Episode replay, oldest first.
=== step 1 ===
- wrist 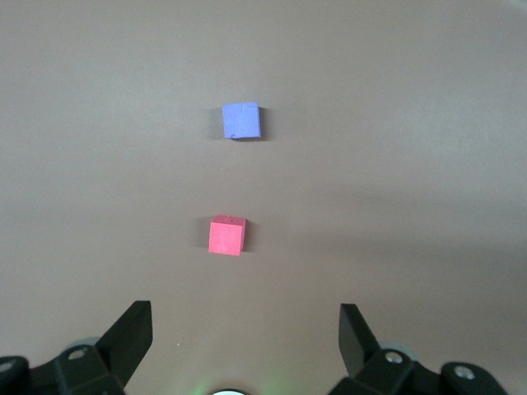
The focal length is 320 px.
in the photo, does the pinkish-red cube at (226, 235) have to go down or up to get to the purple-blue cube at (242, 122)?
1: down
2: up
2

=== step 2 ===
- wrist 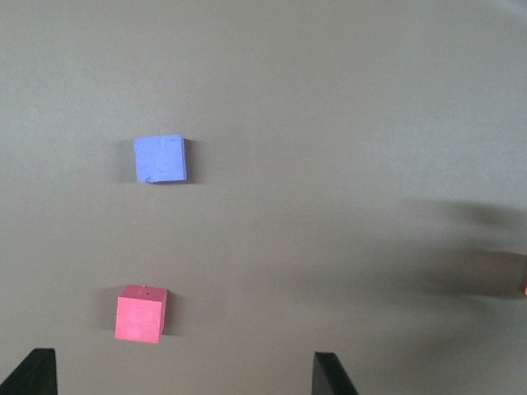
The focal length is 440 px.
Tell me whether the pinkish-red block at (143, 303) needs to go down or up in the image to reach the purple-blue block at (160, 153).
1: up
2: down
1

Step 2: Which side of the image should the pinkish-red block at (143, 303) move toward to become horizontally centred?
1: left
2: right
2

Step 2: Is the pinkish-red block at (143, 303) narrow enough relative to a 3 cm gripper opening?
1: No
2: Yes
1

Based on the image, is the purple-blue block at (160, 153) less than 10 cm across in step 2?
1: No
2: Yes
2

